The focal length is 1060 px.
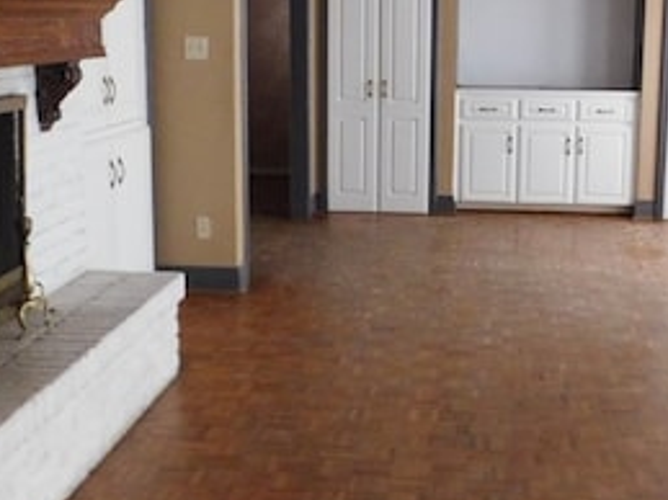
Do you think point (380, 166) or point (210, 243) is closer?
point (210, 243)

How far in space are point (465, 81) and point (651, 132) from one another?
1.67 m

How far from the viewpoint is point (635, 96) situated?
25.9ft

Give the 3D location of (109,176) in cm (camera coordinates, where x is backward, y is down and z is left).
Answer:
(-518, -36, 106)

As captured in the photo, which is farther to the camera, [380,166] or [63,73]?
[380,166]

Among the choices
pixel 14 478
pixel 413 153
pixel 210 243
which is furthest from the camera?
pixel 413 153

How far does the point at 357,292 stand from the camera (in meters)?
5.86

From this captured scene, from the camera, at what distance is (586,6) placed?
8499mm

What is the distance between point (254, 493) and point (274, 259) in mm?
3398

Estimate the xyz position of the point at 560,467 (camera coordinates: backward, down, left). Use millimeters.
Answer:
(-3556, 736, -771)

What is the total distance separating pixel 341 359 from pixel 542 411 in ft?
3.34

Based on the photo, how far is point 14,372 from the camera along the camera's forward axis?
326cm

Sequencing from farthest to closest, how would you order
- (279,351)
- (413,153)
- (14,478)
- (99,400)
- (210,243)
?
(413,153) → (210,243) → (279,351) → (99,400) → (14,478)

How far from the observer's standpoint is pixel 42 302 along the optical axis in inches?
147

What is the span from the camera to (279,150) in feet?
31.9

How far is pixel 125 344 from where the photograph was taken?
3.82 metres

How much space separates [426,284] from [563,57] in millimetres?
3420

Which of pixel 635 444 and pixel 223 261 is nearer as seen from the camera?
pixel 635 444

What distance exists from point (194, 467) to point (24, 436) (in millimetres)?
729

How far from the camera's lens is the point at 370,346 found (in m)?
4.91

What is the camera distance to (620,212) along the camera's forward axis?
816 centimetres

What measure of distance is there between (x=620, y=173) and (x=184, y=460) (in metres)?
5.34

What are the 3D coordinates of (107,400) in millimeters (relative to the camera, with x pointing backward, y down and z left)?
(-3708, 508, 761)
